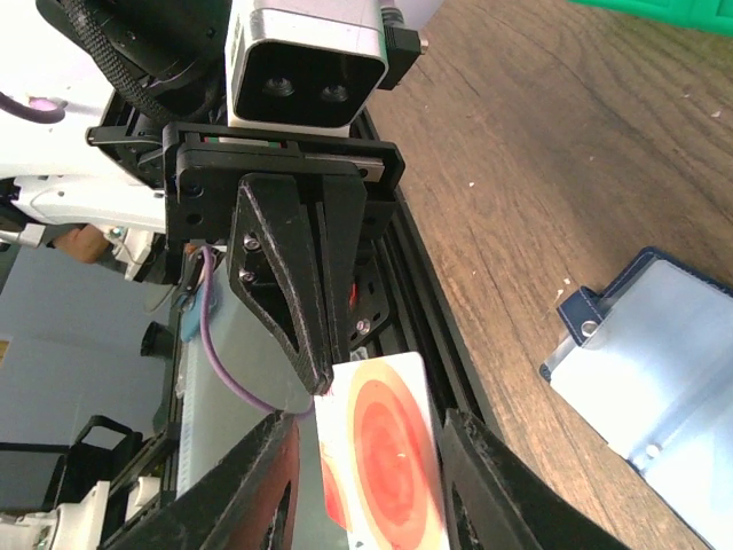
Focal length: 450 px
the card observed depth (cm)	11.5
